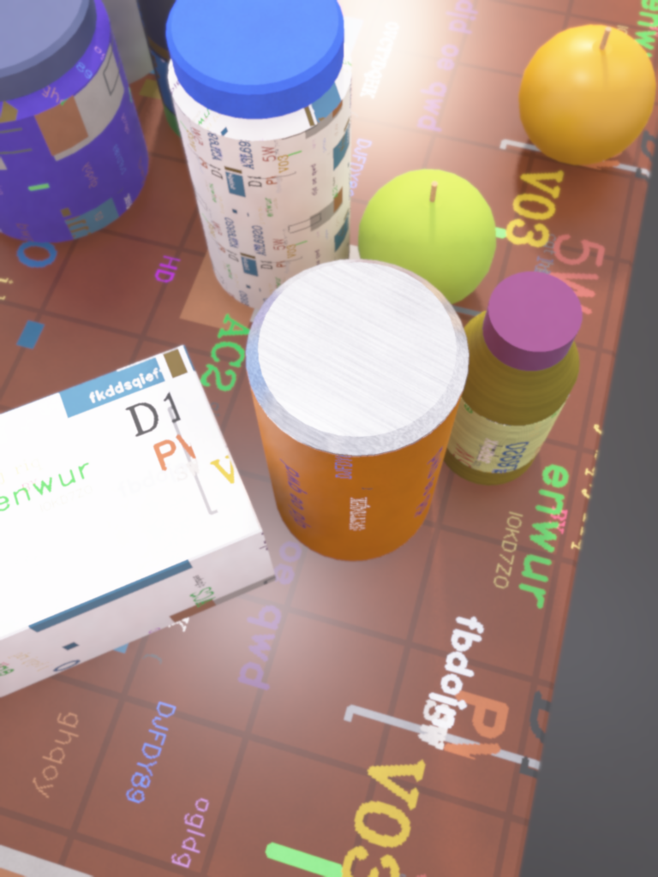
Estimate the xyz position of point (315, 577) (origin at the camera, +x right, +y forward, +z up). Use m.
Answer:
(-0.005, 0.353, -0.056)

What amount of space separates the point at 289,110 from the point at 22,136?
126mm

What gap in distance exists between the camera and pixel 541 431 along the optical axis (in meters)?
0.32

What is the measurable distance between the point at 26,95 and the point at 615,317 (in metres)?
0.27

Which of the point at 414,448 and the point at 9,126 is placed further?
the point at 9,126

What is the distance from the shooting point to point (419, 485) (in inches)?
11.45

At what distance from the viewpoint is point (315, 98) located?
0.954 ft

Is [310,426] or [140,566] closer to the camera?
[310,426]

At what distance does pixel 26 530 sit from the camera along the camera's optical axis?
291 mm

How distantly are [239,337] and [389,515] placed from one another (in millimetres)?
134

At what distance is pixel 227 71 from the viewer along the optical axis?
0.28m

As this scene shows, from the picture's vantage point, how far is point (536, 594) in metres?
0.35

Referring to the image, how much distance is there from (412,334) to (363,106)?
238 mm

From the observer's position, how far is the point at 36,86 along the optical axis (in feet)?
1.10

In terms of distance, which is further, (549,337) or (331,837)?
(331,837)

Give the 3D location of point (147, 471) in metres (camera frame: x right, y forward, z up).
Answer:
(-0.062, 0.299, -0.011)

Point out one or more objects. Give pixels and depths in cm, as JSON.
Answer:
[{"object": "can", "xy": [355, 402], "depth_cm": 24.9}, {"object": "jar", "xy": [265, 134], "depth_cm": 29.4}]

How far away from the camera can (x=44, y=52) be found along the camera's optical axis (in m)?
0.33
